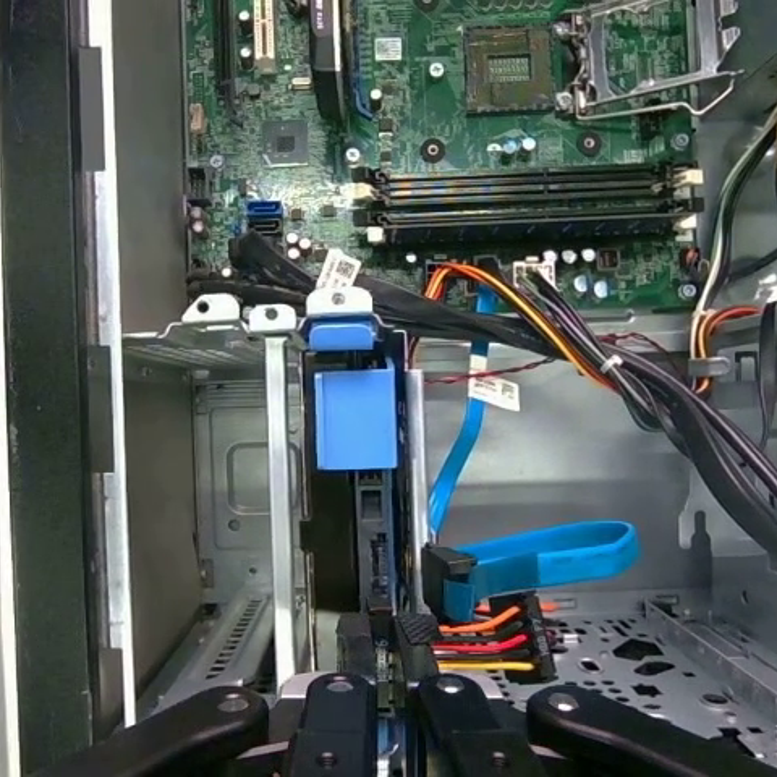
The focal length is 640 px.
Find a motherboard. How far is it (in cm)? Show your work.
Pixel: (408, 136)
Endpoints: (190, 155), (693, 155)
Span in the image = 693 - 190 = 503 px
Real span: about 24.5 cm
Depth = focal length * real span / span in the image = 640 * 24.5 / 503 = 31.2 cm
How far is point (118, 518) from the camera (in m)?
0.163
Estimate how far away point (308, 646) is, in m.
0.176
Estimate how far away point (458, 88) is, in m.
0.313
